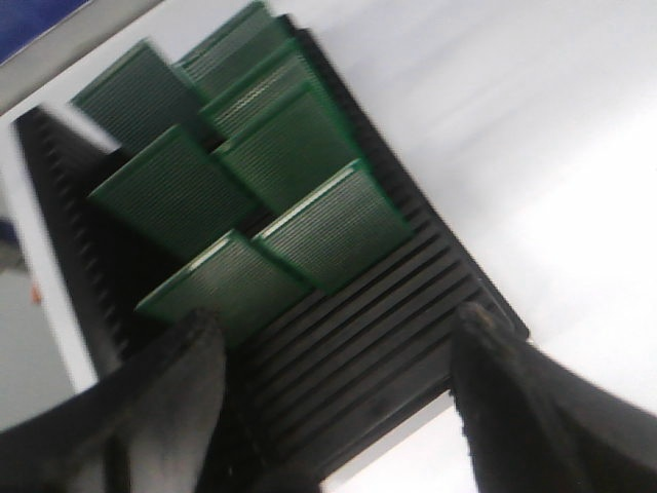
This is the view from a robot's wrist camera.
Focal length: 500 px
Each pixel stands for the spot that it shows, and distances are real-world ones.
Input: The point at (546, 53) from the point at (280, 88), distance? A rough figure will do. Write numbers in words.
Output: seven inches
Input: Compute the depth of the point at (371, 434) in camera coordinates. A rough figure will do. Write numbers in words.
Output: eleven inches
Input: Give me the depth of the point at (625, 131). A rough figure will do. Write numbers in words.
Output: twelve inches
Input: How far apart are the point at (157, 67) and the point at (625, 131) in real space, point to point? A rough figure will do. Write numbers in words.
Output: eleven inches
Input: quick check: the point at (280, 88) or the point at (325, 86) closer to cam?
Output: the point at (280, 88)
Input: Not the pixel distance, the real one: how far is the point at (325, 86) from the point at (287, 427)? A rough figure will do. Write numbers in words.
Output: eight inches
Input: Let me know whether the point at (546, 53) is farther from the camera than 26 inches.
Output: no
